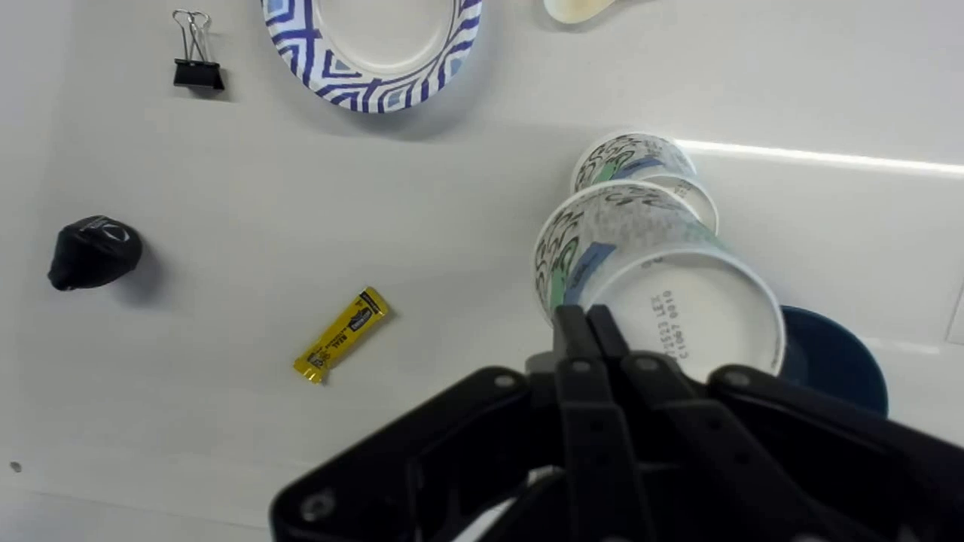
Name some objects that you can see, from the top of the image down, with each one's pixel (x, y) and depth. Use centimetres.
blue patterned paper plate: [297, 30], 38.9 cm
black binder clip: [196, 70], 41.8 cm
yellow candy packet: [368, 307], 47.0 cm
dark blue bowl: [822, 355], 41.1 cm

